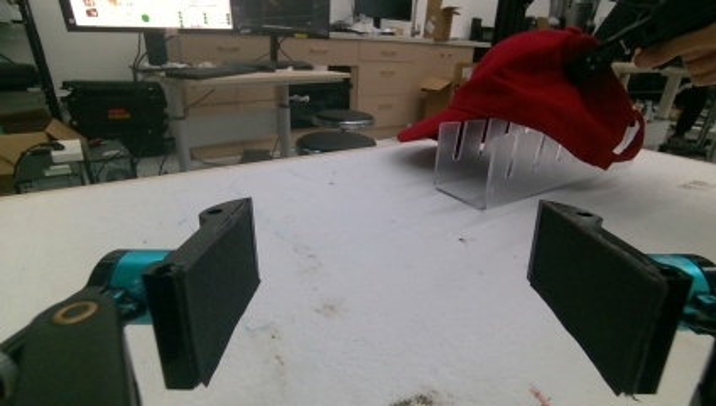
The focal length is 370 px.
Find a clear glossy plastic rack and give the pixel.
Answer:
[497,166]

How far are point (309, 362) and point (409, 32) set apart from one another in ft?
11.218

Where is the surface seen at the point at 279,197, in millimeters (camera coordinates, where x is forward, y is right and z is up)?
(345, -74, 6)

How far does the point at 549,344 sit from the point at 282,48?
2621 mm

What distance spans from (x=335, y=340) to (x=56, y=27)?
315.4 cm

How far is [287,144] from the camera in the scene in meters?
2.073

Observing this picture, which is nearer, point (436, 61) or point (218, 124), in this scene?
point (218, 124)

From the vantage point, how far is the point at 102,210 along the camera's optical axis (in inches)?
12.01

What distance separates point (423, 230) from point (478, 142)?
13.4 cm

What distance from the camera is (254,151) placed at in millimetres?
2549

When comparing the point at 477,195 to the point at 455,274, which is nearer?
the point at 455,274

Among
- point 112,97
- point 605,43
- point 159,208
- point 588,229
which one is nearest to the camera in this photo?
point 588,229

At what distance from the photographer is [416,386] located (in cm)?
15.9

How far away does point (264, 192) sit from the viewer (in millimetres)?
355

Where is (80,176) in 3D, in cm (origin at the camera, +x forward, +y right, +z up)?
(123.3, -94.3, 8.9)

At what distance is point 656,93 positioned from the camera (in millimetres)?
2896

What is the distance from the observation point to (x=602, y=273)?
0.246ft

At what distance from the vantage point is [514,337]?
0.616ft
